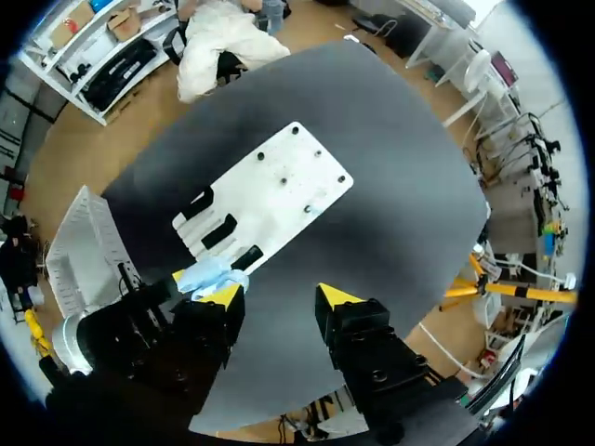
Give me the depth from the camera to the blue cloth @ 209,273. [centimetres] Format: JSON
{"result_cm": 13.5}
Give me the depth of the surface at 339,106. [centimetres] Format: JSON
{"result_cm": 35.6}
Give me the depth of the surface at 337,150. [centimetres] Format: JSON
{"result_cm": 34.4}
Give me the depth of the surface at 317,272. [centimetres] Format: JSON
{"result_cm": 31.9}
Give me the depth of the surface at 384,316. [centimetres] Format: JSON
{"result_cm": 7.3}
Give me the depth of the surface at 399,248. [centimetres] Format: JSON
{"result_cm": 32.9}
